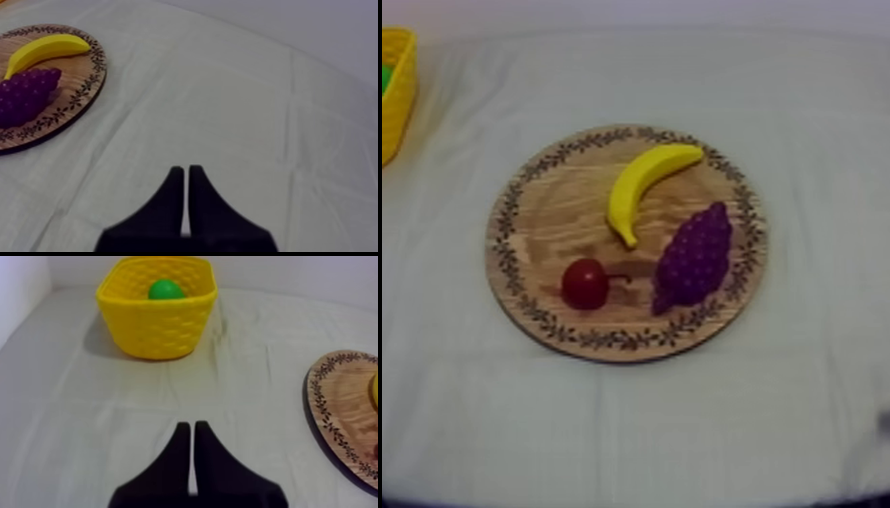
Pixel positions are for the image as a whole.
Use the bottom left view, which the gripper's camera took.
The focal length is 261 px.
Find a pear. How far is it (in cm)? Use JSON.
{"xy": [165, 290], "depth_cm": 49.1}
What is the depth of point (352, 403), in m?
0.379
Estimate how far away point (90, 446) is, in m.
0.320
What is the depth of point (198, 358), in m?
0.455
